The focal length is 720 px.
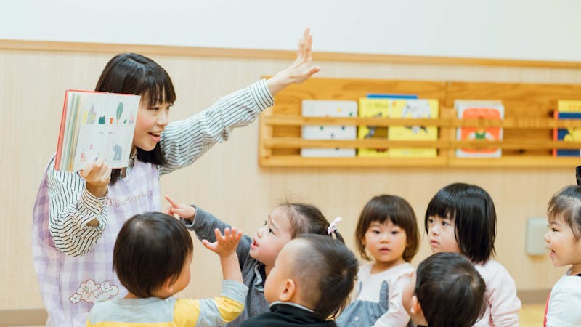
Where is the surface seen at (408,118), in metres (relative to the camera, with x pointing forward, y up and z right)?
(4.13, 0.26, 0.68)

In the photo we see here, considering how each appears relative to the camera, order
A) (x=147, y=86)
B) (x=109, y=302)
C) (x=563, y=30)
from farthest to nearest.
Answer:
(x=563, y=30) → (x=147, y=86) → (x=109, y=302)

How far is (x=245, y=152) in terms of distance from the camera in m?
3.99

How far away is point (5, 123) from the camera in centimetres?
364

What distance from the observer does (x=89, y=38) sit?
372 centimetres

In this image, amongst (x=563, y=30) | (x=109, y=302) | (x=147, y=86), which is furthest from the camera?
(x=563, y=30)

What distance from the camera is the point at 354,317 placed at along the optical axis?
2641 millimetres

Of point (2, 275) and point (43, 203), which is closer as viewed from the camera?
point (43, 203)

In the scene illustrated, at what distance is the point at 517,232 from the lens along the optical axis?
4414 millimetres

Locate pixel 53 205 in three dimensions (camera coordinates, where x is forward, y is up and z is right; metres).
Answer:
(1.90, -0.11, -0.63)

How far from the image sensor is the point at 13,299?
3723 mm

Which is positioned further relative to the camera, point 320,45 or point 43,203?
point 320,45

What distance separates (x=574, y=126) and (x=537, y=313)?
1151mm

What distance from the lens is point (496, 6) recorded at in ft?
14.1

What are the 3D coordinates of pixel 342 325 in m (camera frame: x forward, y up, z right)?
(2.69, -0.60, 0.19)

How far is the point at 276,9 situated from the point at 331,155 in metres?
0.87

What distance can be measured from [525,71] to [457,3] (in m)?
0.59

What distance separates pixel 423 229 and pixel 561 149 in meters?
0.98

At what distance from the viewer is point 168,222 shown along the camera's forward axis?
1.80 m

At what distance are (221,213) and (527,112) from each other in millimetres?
1930

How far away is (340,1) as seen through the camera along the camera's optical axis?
407 cm

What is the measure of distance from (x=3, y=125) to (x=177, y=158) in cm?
172

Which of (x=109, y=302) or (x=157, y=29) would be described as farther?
(x=157, y=29)
